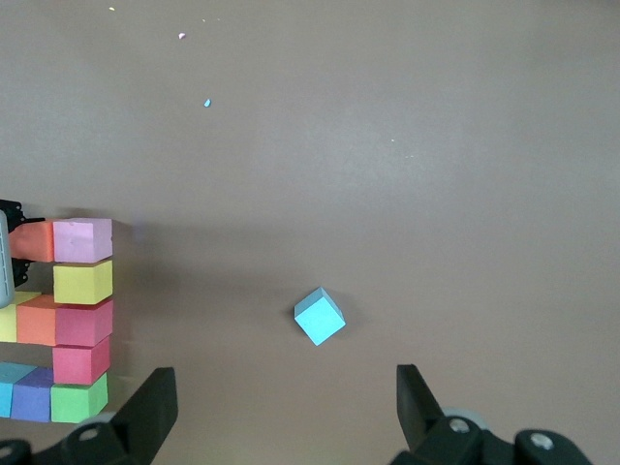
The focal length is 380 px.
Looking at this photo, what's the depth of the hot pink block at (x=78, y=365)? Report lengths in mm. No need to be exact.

590

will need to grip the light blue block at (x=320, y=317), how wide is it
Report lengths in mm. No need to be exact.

64

